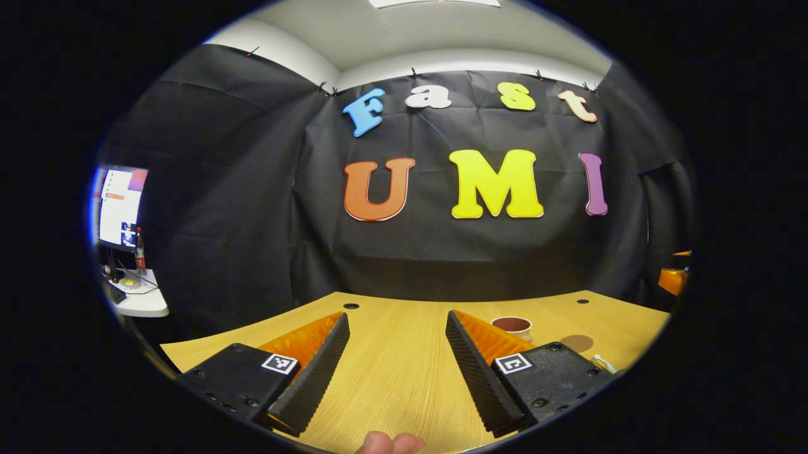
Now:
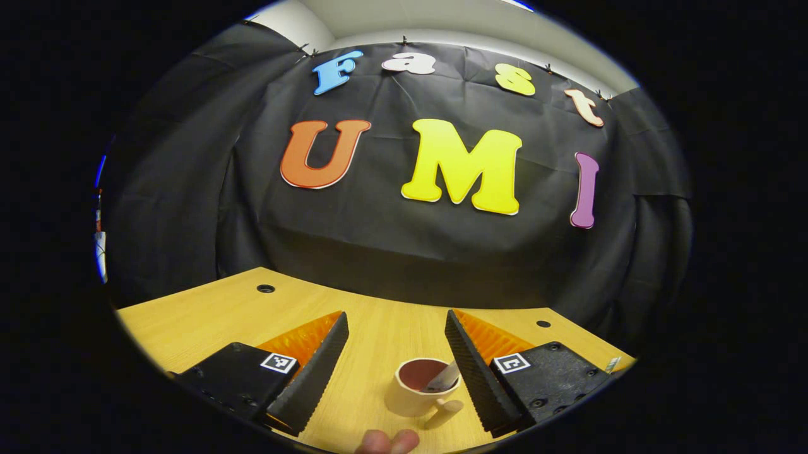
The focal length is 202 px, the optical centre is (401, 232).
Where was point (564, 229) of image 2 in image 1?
[583, 219]
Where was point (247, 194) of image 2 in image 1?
[316, 230]
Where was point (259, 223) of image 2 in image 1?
[333, 253]
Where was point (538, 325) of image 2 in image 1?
[578, 302]
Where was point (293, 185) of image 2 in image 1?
[360, 219]
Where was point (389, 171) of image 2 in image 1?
[438, 198]
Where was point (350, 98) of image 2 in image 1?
[388, 138]
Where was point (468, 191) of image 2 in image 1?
[502, 204]
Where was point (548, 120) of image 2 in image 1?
[552, 128]
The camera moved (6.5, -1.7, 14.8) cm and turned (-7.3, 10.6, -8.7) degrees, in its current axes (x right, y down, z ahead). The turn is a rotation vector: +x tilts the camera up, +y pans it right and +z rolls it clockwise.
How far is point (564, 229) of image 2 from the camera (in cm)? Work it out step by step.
Match in image 1: (583, 219)
Lens distortion: too large to triangulate
Depth ≈ 49.7 cm
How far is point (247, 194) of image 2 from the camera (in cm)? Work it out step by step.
Match in image 1: (316, 230)
Lens distortion: too large to triangulate
Depth ≈ 54.0 cm
